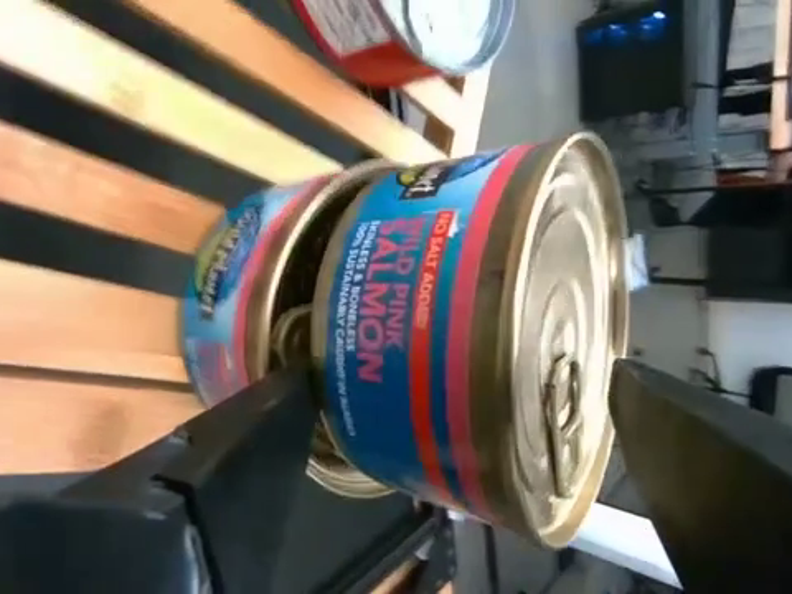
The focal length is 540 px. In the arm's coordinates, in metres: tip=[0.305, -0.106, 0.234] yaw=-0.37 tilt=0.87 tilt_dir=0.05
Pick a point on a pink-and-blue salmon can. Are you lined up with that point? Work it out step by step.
Pink-and-blue salmon can: pixel (469, 324)
Spot straight below the gripper: (458, 388)
Error right in the image ≈ -0.008 m (as if seen from straight overhead; perspective puts the point's pixel right of the landing spot)
Error up in the image ≈ 0.014 m
Image right, in the arm's axes = (cos(yaw), sin(yaw)) = (cos(-0.37), sin(-0.37)) = (0.932, -0.362)
Image up, in the arm's axes = (-sin(yaw), cos(yaw)) = (0.362, 0.932)
Move = error right × image right + error up × image up = -0.008 × (0.932, -0.362) + 0.014 × (0.362, 0.932) = (-0.002, 0.016) m
New position = tip + move = (0.305, -0.106) + (-0.002, 0.016) = (0.303, -0.090) m
Length of the move = √((-0.002)² + 0.016²) = 0.016 m
Lined up (within 0.02 m)? 0.016 < 0.02, so yes
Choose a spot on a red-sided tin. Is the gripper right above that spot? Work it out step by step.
Red-sided tin: pixel (396, 42)
Spot straight below the gripper: (458, 388)
Error right in the image ≈ 0.025 m (as if seen from straight overhead; perspective puts the point's pixel left of the landing spot)
Error up in the image ≈ 0.089 m
Image right, in the arm's axes = (cos(yaw), sin(yaw)) = (cos(-0.37), sin(-0.37)) = (0.932, -0.362)
Image up, in the arm's axes = (-sin(yaw), cos(yaw)) = (0.362, 0.932)
Move = error right × image right + error up × image up = 0.025 × (0.932, -0.362) + 0.089 × (0.362, 0.932) = (0.056, 0.074) m
New position = tip + move = (0.305, -0.106) + (0.056, 0.074) = (0.361, -0.032) m
Length of the move = √(0.056² + 0.074²) = 0.093 m
Lined up (within 0.02 m)? 0.093 ≥ 0.02, so no
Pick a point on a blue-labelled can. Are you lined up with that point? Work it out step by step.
Blue-labelled can: pixel (249, 289)
Spot straight below the gripper: (458, 388)
Error right in the image ≈ -0.024 m
Error up in the image ≈ 0.020 m
Image right, in the arm's axes = (cos(yaw), sin(yaw)) = (cos(-0.37), sin(-0.37)) = (0.932, -0.362)
Image up, in the arm's axes = (-sin(yaw), cos(yaw)) = (0.362, 0.932)
Move = error right × image right + error up × image up = -0.024 × (0.932, -0.362) + 0.020 × (0.362, 0.932) = (-0.015, 0.027) m
New position = tip + move = (0.305, -0.106) + (-0.015, 0.027) = (0.290, -0.079) m
Length of the move = √((-0.015)² + 0.027²) = 0.031 m
Lined up (within 0.02 m)? 0.031 ≥ 0.02, so no
